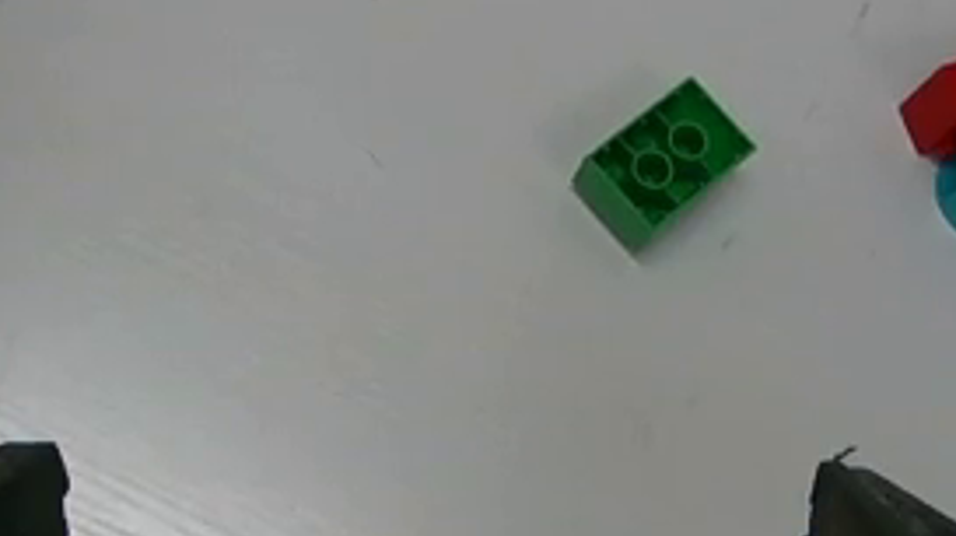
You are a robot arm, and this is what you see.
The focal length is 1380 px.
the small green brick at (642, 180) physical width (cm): 3.2
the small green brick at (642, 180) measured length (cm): 4.9
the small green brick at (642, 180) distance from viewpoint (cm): 43.0
